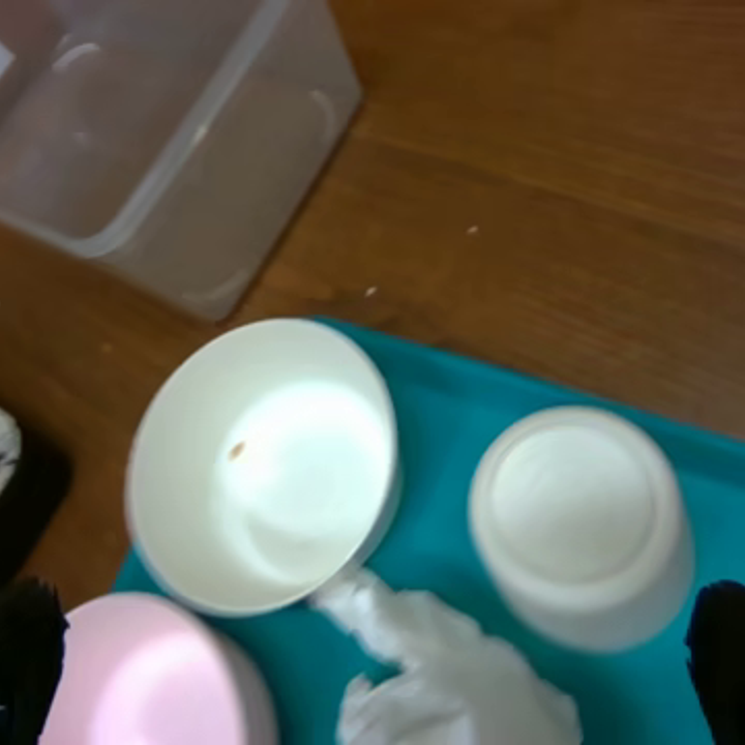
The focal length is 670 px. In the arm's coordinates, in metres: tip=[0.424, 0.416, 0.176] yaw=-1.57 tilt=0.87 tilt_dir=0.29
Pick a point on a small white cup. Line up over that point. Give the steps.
Small white cup: pixel (576, 505)
Spot straight below the gripper: (529, 638)
Gap right in the picture ≈ 0.025 m
Gap up in the picture ≈ 0.033 m
Picture right, in the arm's axes = (cos(yaw), sin(yaw)) = (cos(-1.57), sin(-1.57)) = (0.001, -1.000)
Picture up, in the arm's axes = (-sin(yaw), cos(yaw)) = (1.000, 0.001)
Move = gap right × picture right + gap up × picture up = 0.025 × (0.001, -1.000) + 0.033 × (1.000, 0.001) = (0.033, -0.025) m
New position = tip + move = (0.424, 0.416) + (0.033, -0.025) = (0.457, 0.391) m
Length of the move = √(0.033² + (-0.025)²) = 0.041 m
Lined up to begin with (within 0.02 m)? 0.041 ≥ 0.02, so no
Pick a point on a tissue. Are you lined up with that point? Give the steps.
Tissue: pixel (466, 696)
Spot straight below the gripper: (529, 638)
Gap right in the picture ≈ -0.016 m
Gap up in the picture ≈ -0.018 m
Picture right, in the arm's axes = (cos(yaw), sin(yaw)) = (cos(-1.57), sin(-1.57)) = (0.001, -1.000)
Picture up, in the arm's axes = (-sin(yaw), cos(yaw)) = (1.000, 0.001)
Move = gap right × picture right + gap up × picture up = -0.016 × (0.001, -1.000) + (-0.018) × (1.000, 0.001) = (-0.018, 0.016) m
New position = tip + move = (0.424, 0.416) + (-0.018, 0.016) = (0.406, 0.432) m
Length of the move = √((-0.018)² + 0.016²) = 0.024 m
Lined up (within 0.02 m)? 0.024 ≥ 0.02, so no
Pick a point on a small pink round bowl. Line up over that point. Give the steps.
Small pink round bowl: pixel (162, 686)
Spot straight below the gripper: (529, 638)
Gap right in the picture ≈ -0.160 m
Gap up in the picture ≈ -0.021 m
Picture right, in the arm's axes = (cos(yaw), sin(yaw)) = (cos(-1.57), sin(-1.57)) = (0.001, -1.000)
Picture up, in the arm's axes = (-sin(yaw), cos(yaw)) = (1.000, 0.001)
Move = gap right × picture right + gap up × picture up = -0.160 × (0.001, -1.000) + (-0.021) × (1.000, 0.001) = (-0.021, 0.160) m
New position = tip + move = (0.424, 0.416) + (-0.021, 0.160) = (0.403, 0.576) m
Length of the move = √((-0.021)² + 0.160²) = 0.161 m
Lined up to begin with (within 0.02 m)? 0.161 ≥ 0.02, so no
